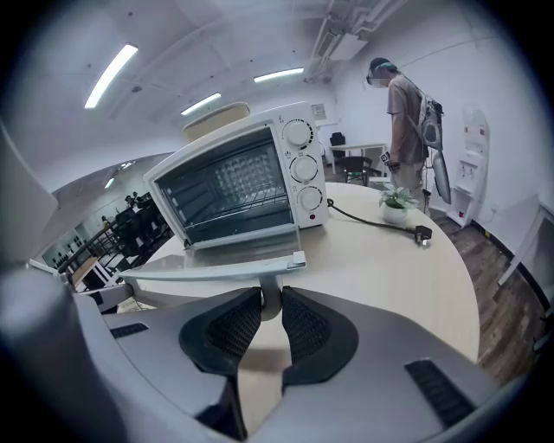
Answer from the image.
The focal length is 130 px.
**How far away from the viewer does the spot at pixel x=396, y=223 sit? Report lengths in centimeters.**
23.3 cm.

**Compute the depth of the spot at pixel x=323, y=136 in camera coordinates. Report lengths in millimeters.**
3656 mm.

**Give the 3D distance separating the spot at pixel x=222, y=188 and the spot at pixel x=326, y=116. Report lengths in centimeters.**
467.9 cm.

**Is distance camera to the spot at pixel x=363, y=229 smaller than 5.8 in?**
No.

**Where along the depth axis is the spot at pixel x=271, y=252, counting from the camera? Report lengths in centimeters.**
29.3 cm.

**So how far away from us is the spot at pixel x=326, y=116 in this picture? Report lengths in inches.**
130.1 in.

